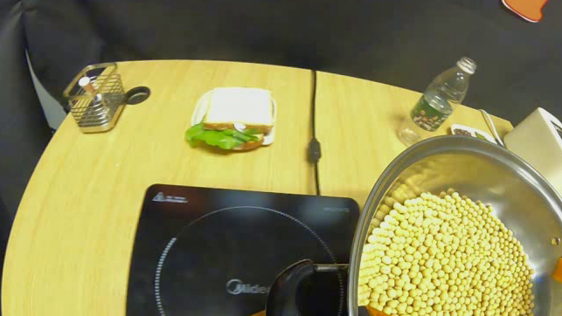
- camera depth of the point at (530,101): 19.9in
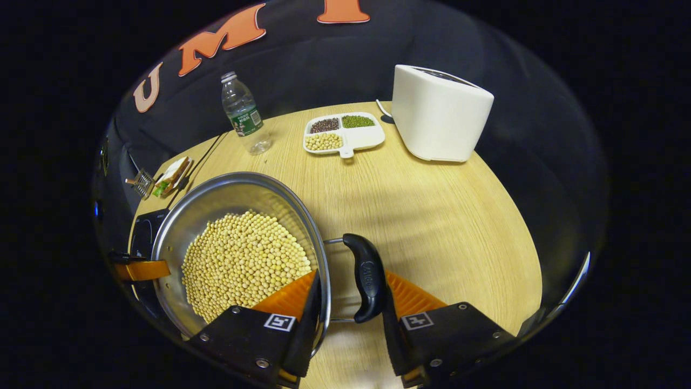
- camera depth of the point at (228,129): 18.9in
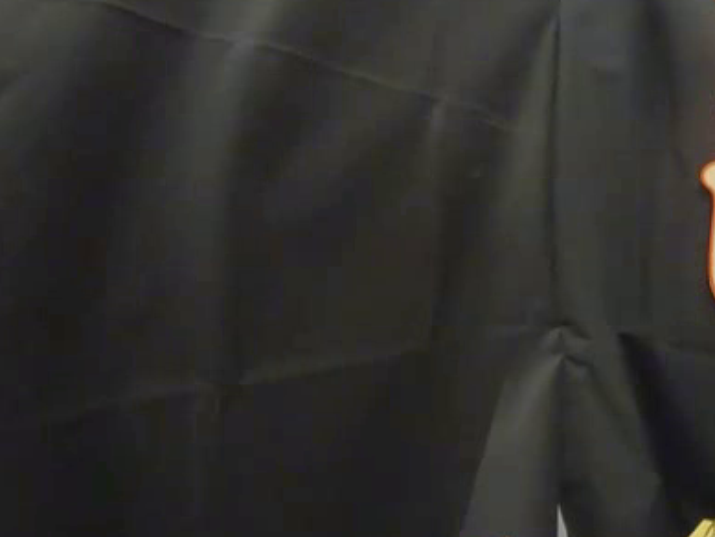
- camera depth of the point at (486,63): 34.4in
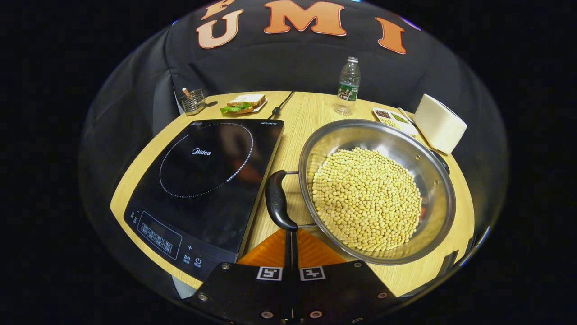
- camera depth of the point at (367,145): 10.4in
